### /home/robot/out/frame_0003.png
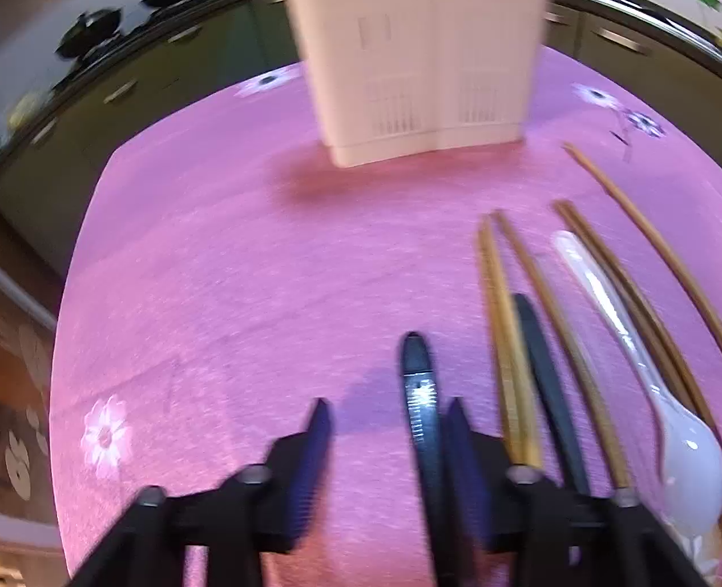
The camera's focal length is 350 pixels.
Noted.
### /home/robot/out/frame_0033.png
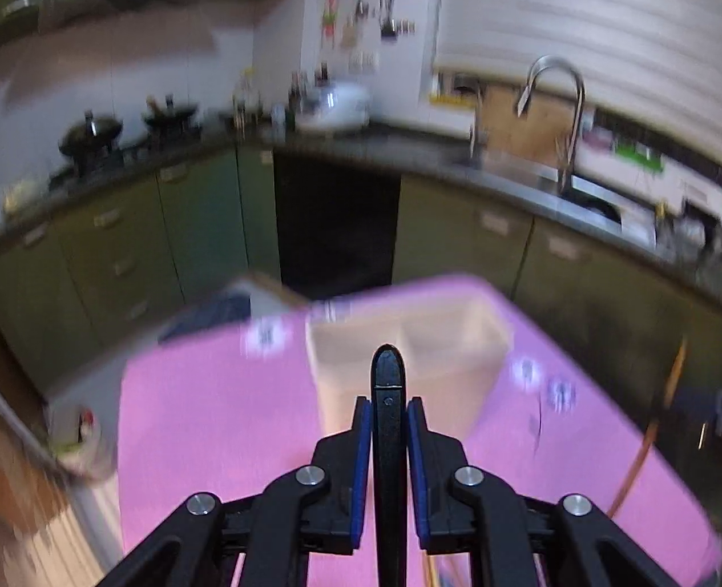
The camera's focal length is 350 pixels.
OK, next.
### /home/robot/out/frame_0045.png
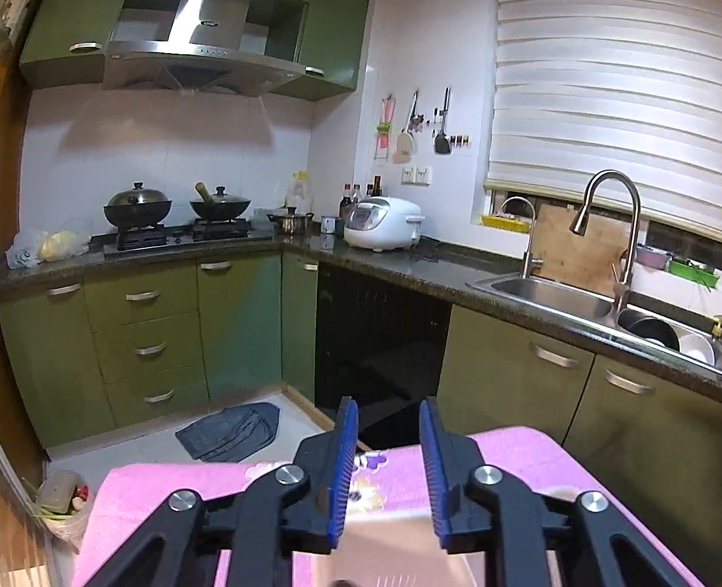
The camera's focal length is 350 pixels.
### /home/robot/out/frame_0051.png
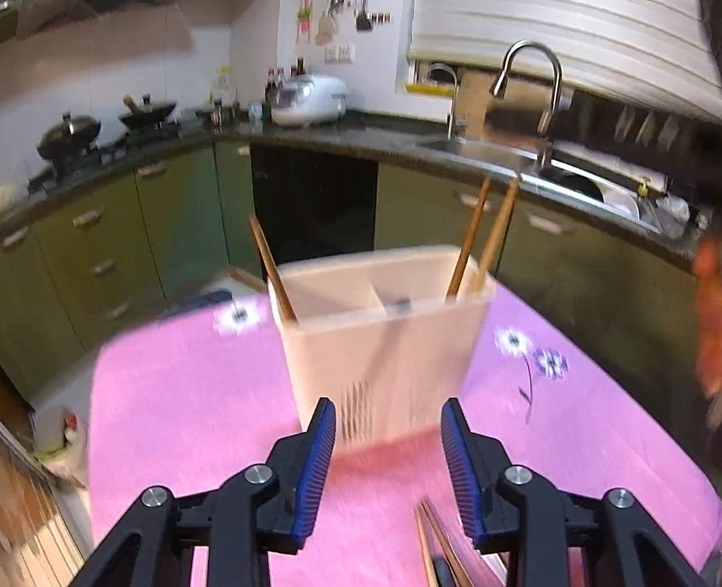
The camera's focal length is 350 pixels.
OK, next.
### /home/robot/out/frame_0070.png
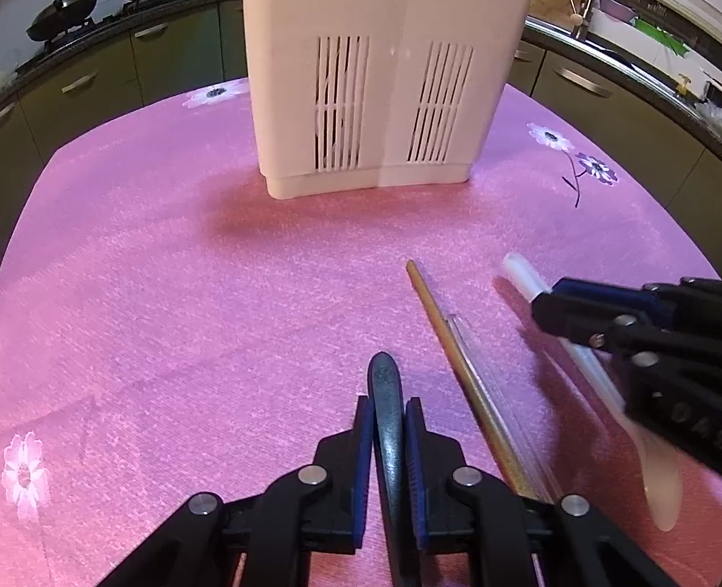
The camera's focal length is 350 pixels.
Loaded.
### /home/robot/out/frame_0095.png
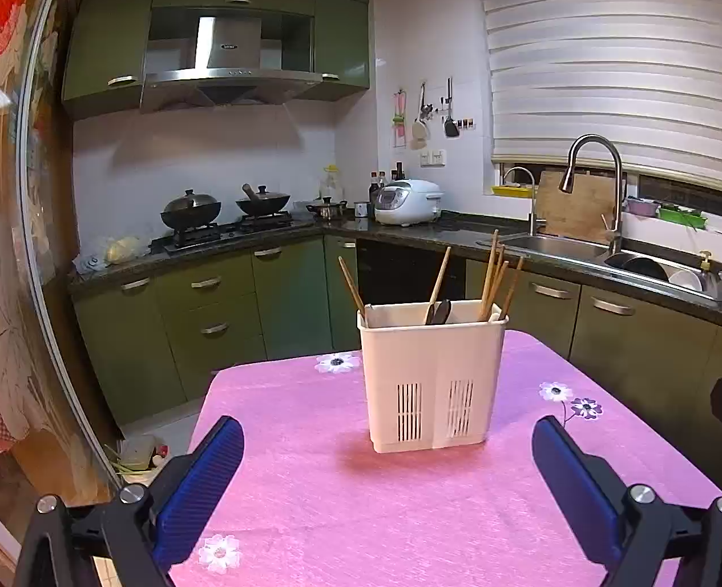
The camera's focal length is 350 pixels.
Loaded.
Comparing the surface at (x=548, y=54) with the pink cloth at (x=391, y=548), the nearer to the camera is the pink cloth at (x=391, y=548).
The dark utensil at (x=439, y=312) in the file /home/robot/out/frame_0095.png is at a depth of 338 millimeters.
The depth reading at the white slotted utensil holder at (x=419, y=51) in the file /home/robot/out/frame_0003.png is 151 millimeters.
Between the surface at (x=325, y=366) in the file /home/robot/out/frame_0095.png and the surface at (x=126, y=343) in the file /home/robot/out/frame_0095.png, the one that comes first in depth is the surface at (x=325, y=366) in the file /home/robot/out/frame_0095.png.
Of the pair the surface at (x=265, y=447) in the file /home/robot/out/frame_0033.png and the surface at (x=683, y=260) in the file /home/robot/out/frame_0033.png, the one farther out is the surface at (x=683, y=260) in the file /home/robot/out/frame_0033.png.
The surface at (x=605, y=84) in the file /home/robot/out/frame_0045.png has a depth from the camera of 965 millimeters.
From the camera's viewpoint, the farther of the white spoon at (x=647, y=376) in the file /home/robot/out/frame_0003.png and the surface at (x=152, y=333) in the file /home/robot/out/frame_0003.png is the surface at (x=152, y=333) in the file /home/robot/out/frame_0003.png.
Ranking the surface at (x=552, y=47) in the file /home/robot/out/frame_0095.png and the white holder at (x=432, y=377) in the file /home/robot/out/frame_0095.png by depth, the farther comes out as the surface at (x=552, y=47) in the file /home/robot/out/frame_0095.png.
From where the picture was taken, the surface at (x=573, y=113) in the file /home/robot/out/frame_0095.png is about 1203 millimeters away.
